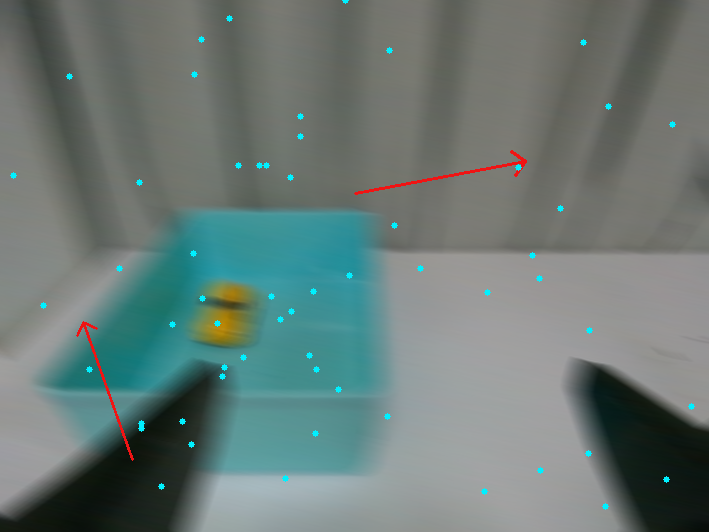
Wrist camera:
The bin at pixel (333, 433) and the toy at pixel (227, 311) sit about 21.4 centimetres from each other.
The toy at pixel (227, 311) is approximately 4.3 centimetres in width.
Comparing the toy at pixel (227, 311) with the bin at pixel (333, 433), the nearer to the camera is the bin.
